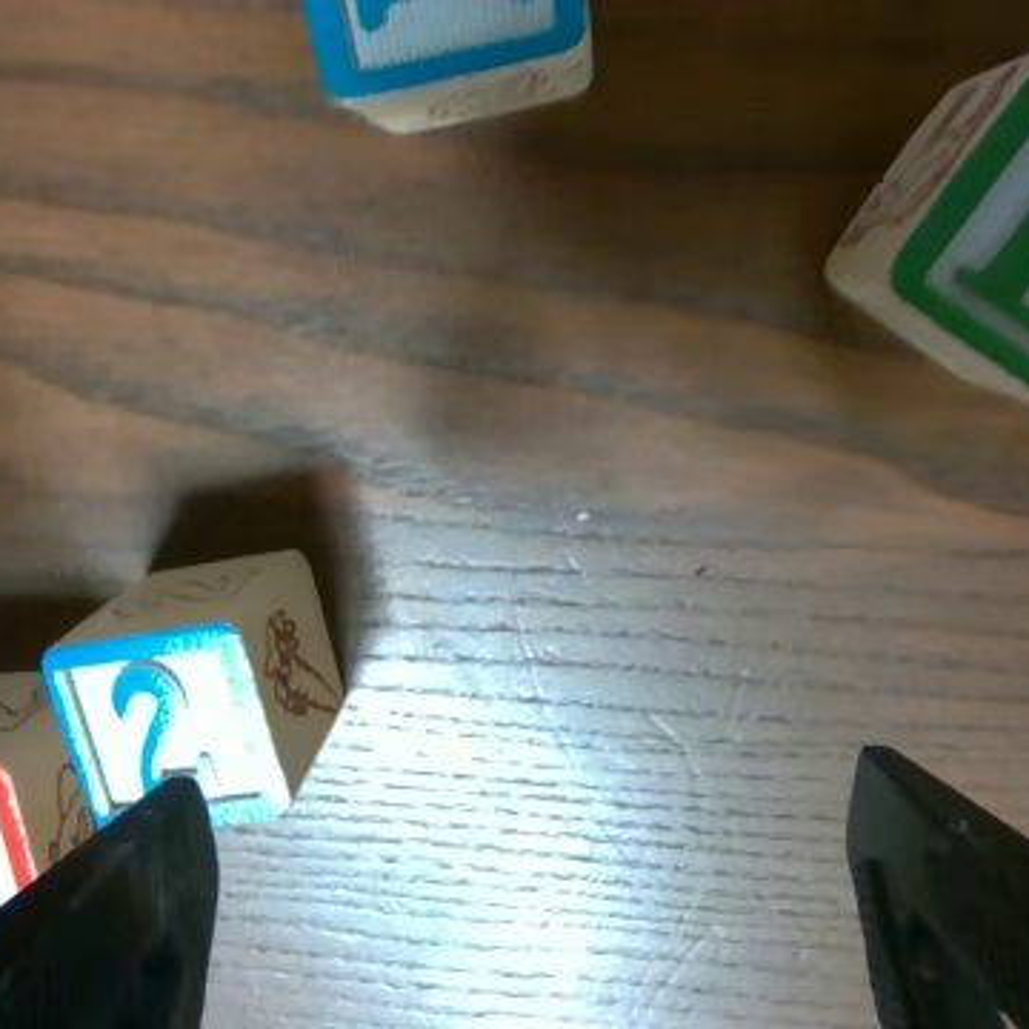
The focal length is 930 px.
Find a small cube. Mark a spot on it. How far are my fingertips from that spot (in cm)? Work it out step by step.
Where the fingertips would meet: pixel (506, 850), depth ≈ 9.5 cm
Small cube: pixel (195, 687), depth ≈ 12.3 cm
Forward = object depth − fingertip depth = 12.3 − 9.5 = 2.8 cm
Right of the fingertips ≈ -4.1 cm
Down from the fingertips ≈ -1.1 cm
Total distance = √(forward² + right² + down²) = √(2.8² + (-4.1)² + (-1.1)²) = 5.1 cm
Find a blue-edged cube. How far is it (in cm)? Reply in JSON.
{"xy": [433, 61], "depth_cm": 9.9}
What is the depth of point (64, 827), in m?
0.142
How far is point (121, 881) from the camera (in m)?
0.074
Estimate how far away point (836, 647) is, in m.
0.144
